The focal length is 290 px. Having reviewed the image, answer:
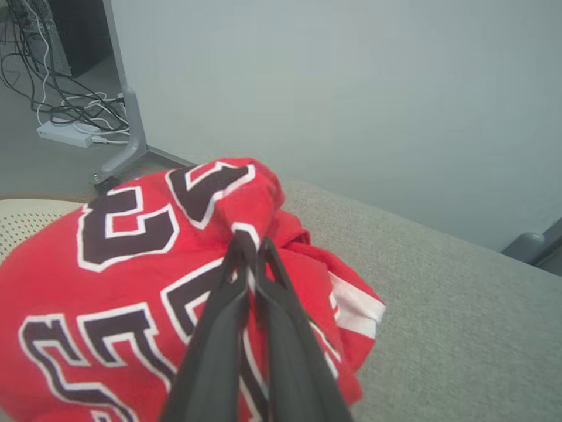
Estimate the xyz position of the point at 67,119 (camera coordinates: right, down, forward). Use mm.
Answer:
(-773, -335, 977)

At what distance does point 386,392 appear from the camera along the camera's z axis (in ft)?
0.619

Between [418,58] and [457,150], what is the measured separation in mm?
167

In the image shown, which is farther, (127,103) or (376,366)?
(127,103)

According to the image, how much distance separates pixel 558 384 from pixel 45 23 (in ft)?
5.450

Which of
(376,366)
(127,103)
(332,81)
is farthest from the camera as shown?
(127,103)

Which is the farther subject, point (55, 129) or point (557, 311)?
point (55, 129)

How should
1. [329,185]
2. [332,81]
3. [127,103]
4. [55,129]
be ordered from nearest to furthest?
[332,81] < [329,185] < [127,103] < [55,129]

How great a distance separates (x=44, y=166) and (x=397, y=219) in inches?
39.27

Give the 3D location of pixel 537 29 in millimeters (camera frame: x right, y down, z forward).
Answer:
(327, -232, 379)

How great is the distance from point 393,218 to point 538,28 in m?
0.316

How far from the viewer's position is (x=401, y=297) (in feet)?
0.814

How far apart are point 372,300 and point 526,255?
1.827 ft

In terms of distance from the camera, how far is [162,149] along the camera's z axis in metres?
0.808

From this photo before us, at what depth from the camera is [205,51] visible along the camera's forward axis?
0.573m

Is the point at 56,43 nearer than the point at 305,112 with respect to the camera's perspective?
No

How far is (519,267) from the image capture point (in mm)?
312

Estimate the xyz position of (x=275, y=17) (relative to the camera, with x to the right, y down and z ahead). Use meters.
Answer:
(-0.010, -0.324, 0.489)

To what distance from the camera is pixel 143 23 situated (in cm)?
58.5

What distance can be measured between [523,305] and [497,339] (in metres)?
0.061

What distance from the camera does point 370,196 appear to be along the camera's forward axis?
63.2 centimetres

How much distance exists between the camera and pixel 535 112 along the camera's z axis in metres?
0.434

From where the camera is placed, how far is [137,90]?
707 mm
